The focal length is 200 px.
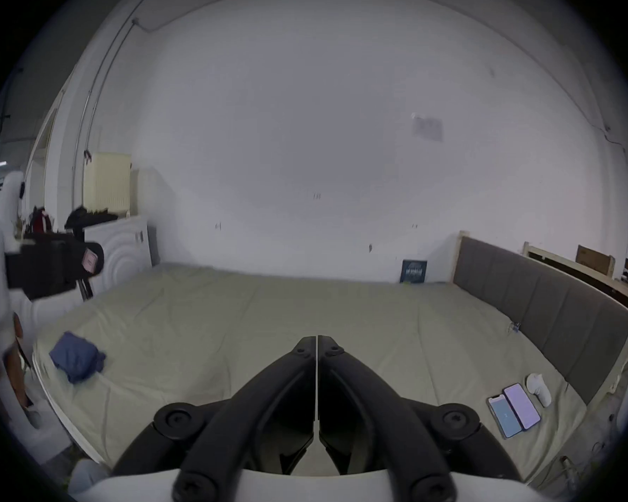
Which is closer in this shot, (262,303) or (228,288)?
(262,303)

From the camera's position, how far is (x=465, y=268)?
0.933 metres

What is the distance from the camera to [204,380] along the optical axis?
0.379 metres

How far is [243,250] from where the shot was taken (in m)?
1.233

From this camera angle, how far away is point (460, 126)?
3.052 ft

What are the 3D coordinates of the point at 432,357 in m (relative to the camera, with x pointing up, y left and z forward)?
(-0.323, -0.358, 0.480)

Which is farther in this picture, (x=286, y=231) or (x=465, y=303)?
(x=286, y=231)

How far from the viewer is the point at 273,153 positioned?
109.0cm

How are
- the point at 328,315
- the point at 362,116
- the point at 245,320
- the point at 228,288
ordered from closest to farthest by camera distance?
the point at 245,320 < the point at 328,315 < the point at 228,288 < the point at 362,116

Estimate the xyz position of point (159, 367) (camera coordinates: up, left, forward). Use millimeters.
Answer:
(-316, 422, 374)

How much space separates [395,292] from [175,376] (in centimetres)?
97.6

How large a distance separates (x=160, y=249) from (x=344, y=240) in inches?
55.66

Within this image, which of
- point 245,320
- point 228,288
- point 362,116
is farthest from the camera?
point 362,116

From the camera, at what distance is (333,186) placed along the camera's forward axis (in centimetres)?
111.0

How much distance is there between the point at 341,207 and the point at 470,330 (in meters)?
0.905

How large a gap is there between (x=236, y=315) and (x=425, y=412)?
2.448 feet

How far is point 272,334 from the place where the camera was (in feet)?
1.981

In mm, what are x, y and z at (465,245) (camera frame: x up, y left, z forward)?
(34, -896, 962)

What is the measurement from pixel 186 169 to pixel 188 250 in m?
0.577

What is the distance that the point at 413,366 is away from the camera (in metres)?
0.460

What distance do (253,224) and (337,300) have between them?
27.31 inches

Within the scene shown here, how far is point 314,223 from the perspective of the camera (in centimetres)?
116.5
